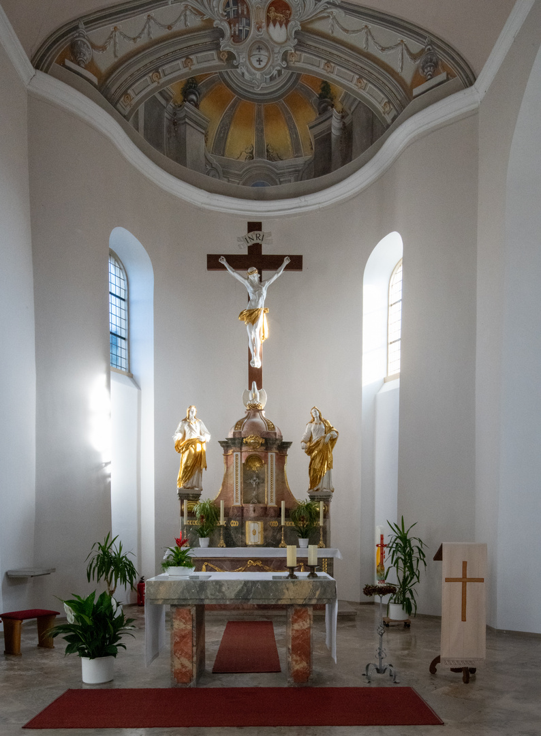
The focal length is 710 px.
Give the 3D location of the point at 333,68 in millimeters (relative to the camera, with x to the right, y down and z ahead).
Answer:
(1086, -5159, 12148)

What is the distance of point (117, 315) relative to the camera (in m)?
12.6

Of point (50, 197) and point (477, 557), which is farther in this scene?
point (50, 197)

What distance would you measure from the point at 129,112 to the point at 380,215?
468cm

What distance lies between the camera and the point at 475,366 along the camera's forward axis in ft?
32.1

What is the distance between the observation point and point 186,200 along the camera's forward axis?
43.7 feet

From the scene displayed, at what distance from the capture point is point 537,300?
8.78m

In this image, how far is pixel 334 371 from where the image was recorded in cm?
1275

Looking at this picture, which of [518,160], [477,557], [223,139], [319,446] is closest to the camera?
[477,557]

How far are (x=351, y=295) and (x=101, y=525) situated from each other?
5853mm

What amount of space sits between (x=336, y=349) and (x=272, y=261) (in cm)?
215

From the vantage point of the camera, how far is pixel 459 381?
994cm

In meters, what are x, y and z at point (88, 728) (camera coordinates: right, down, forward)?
(-1.32, 2.62, 5.13)

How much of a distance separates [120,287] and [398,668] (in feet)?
27.5

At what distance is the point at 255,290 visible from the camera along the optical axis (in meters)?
11.5

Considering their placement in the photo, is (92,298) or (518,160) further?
(92,298)

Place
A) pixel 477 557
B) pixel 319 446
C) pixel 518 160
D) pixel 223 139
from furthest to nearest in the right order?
pixel 223 139, pixel 319 446, pixel 518 160, pixel 477 557

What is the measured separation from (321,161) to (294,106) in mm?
1172

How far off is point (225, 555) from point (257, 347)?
3344mm

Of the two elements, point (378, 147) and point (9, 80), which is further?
point (378, 147)

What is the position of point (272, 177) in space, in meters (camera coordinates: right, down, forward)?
(0.05, -3.85, 14.25)

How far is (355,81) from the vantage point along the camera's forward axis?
40.0ft

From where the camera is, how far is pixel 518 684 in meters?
6.30
